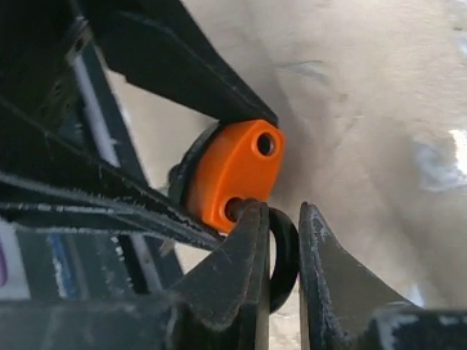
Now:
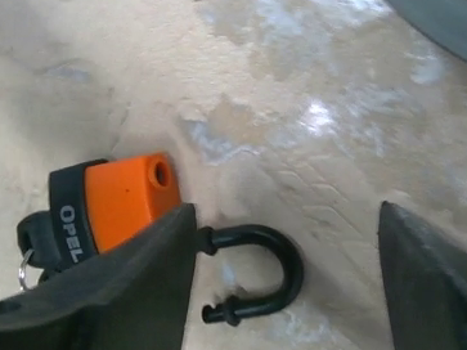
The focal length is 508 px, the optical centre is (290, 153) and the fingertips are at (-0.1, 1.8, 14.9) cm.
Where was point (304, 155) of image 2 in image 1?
out of view
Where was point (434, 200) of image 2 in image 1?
out of view
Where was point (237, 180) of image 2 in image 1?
[452, 212]
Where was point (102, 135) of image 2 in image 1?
[324, 136]
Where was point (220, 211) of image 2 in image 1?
[426, 237]
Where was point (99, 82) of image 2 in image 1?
[335, 87]
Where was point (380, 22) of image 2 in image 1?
out of view
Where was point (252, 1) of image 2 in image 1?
out of view
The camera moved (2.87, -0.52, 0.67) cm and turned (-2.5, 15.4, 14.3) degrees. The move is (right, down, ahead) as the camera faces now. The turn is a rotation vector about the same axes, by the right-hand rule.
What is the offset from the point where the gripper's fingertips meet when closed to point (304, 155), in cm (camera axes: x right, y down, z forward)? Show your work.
Same point in image 1: out of view, so can't triangulate
Estimated depth ≈ 16.3 cm
Right of the camera = (x - centre x) × depth / focal length = (304 - 290) × 16.3 / 508 = 0.4 cm
Down from the camera = (y - centre y) × depth / focal length = (155 - 153) × 16.3 / 508 = 0.1 cm
Offset = (right, down, depth) - fingertips = (0.4, 0.1, 16.3) - (-0.1, 1.8, 14.9) = (0.5, -1.7, 1.4) cm
Between the fingers? no
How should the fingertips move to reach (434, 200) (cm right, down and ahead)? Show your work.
Same point in image 1: out of view, so can't triangulate
Estimated depth ≈ 14.7 cm
Right of the camera = (x - centre x) × depth / focal length = (434 - 290) × 14.7 / 508 = 4.2 cm
Down from the camera = (y - centre y) × depth / focal length = (200 - 153) × 14.7 / 508 = 1.4 cm
Offset = (right, down, depth) - fingertips = (4.2, 1.4, 14.7) - (-0.1, 1.8, 14.9) = (4.3, -0.4, -0.2) cm
Between the fingers? maybe
